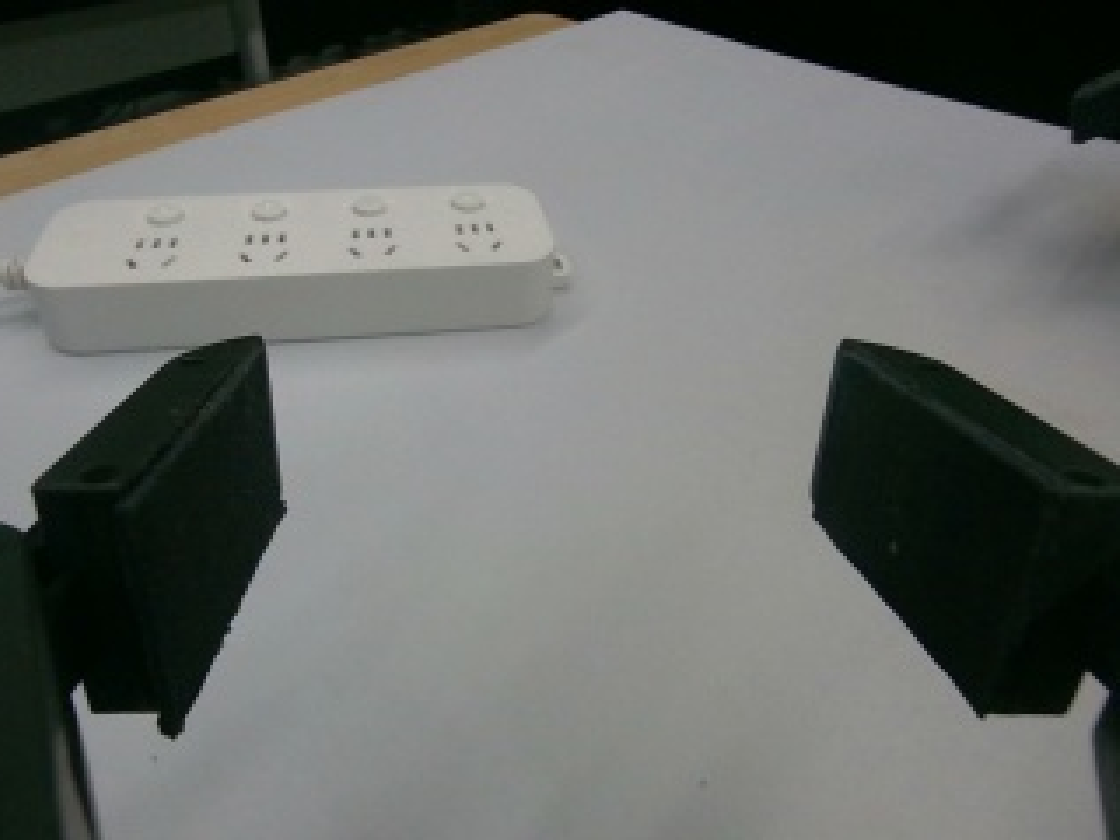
> distance from camera to the power strip? Round it.
11 inches
> What would the power strip measure tip to tip? Round it.
8 inches
